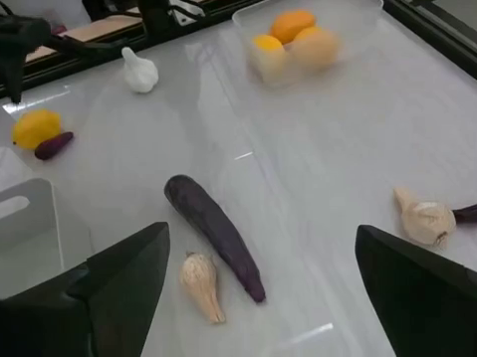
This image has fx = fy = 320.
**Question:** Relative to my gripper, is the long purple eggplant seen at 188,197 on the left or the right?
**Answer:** left

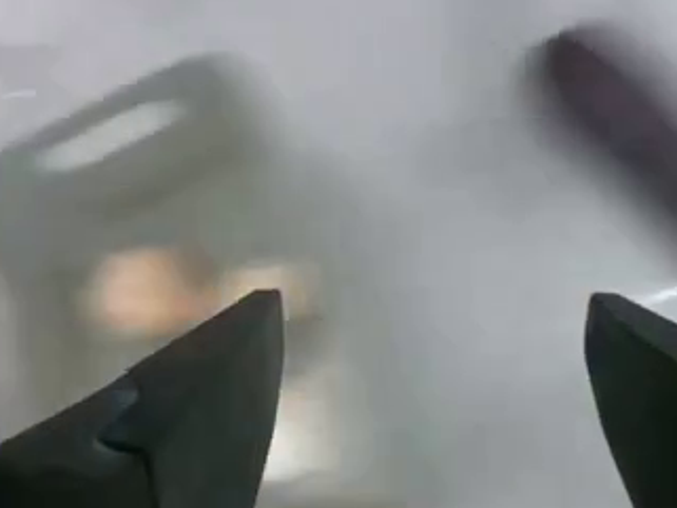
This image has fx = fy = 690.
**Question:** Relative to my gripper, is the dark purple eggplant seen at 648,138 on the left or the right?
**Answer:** right

